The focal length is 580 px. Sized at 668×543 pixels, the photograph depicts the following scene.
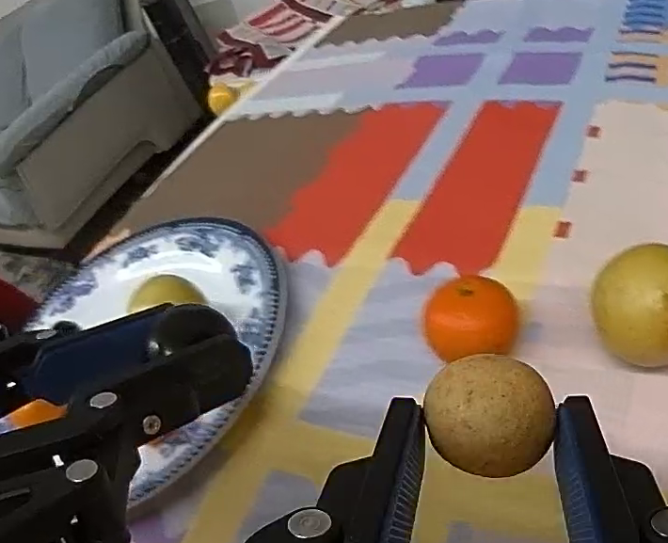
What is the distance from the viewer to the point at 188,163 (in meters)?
0.509

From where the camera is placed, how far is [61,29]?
6.801ft

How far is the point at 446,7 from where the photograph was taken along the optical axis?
0.605 meters

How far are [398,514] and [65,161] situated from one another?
1.960 m

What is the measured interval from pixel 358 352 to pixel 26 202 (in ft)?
5.876

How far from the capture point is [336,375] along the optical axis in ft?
0.890

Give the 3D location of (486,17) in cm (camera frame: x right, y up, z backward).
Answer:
(14.7, 26.4, -54.6)

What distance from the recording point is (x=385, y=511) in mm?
83

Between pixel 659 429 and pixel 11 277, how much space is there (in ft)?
8.427

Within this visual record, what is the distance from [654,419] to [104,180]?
2.046 m

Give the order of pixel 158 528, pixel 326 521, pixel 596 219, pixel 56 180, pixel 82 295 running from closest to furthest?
pixel 326 521
pixel 158 528
pixel 596 219
pixel 82 295
pixel 56 180

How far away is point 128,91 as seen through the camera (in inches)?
76.35

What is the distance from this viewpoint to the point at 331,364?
0.907 feet

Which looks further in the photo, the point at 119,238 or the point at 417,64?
the point at 417,64

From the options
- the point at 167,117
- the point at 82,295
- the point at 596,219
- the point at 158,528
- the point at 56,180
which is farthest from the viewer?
the point at 167,117

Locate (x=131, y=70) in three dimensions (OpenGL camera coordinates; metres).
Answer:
(-0.763, 0.695, -1.921)

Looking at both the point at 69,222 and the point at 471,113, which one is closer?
the point at 471,113

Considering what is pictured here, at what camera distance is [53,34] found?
2113mm

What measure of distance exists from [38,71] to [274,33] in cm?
146.8

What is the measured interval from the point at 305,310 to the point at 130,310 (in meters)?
0.096

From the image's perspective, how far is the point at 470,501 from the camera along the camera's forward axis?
7.94 inches

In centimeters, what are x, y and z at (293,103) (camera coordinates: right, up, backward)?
(-4.3, 15.4, -52.8)

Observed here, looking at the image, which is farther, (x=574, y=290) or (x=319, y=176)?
(x=319, y=176)
